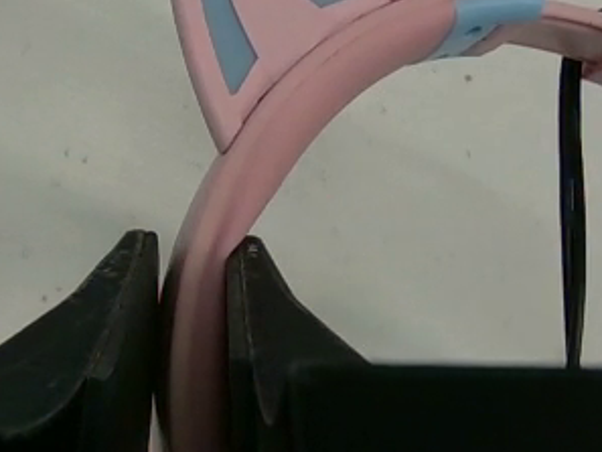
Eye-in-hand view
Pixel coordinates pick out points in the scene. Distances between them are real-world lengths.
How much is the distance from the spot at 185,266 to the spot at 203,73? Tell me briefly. Best guess: 1.3 inches.
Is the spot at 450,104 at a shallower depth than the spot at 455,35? no
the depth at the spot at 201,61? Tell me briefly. It's 5.3 inches away.
